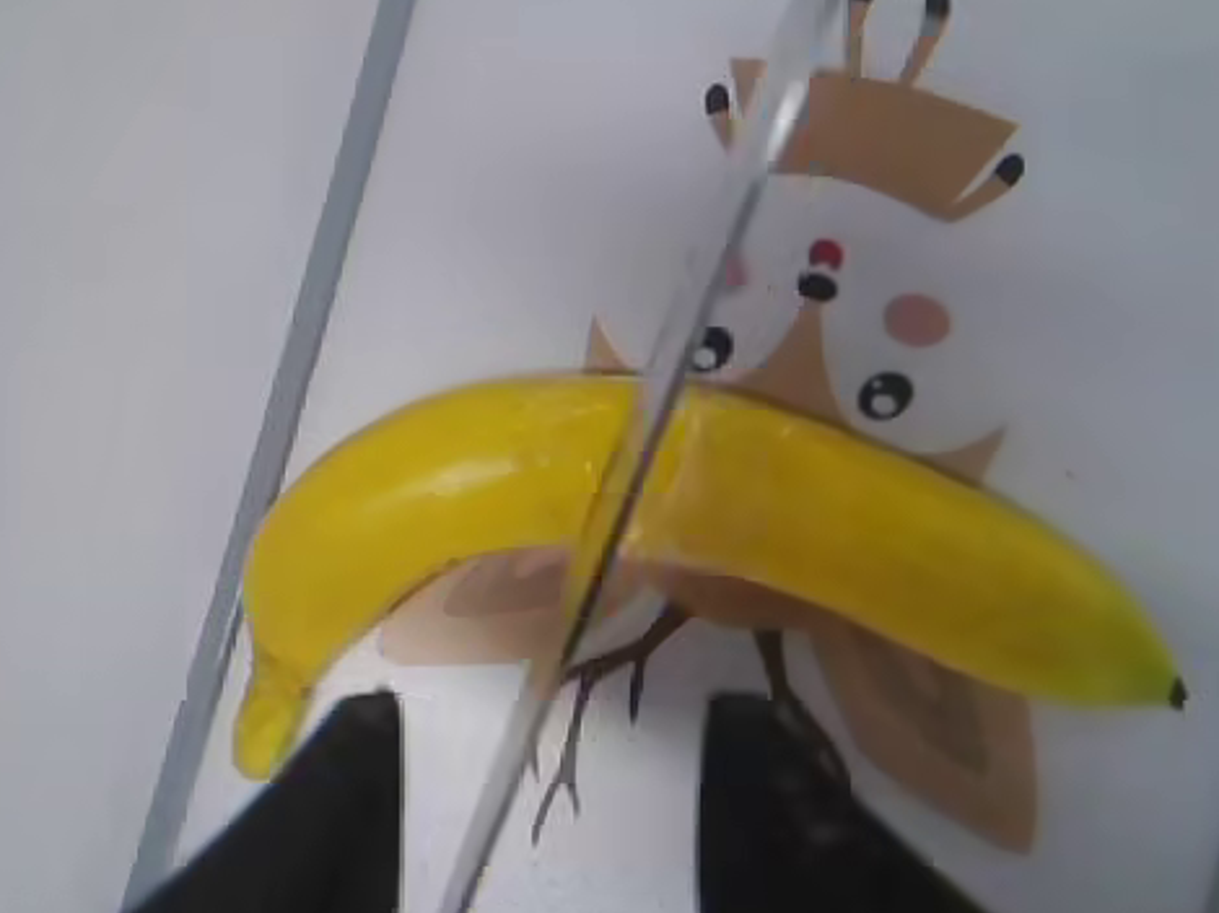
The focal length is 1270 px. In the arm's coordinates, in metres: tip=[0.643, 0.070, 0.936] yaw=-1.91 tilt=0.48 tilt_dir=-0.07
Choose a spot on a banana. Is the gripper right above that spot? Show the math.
Banana: pixel (831, 507)
Where the gripper would land: (634, 680)
Gap right in the picture ~ 0.038 m
Gap up in the picture ~ 0.036 m
Picture right, in the arm's axes = (cos(yaw), sin(yaw)) = (cos(-1.91), sin(-1.91)) = (-0.333, -0.943)
Picture up, in the arm's axes = (-sin(yaw), cos(yaw)) = (0.943, -0.333)
Move = gap right * picture right + gap up * picture up = 0.038 * (-0.333, -0.943) + 0.036 * (0.943, -0.333) = (0.021, -0.048) m
New position = tip + move = (0.643, 0.070) + (0.021, -0.048) = (0.664, 0.022) m
Length of the move = sqrt(0.021**2 + (-0.048)**2) = 0.052 m
Lined up (within 0.02 m)? 0.052 >= 0.02, so no
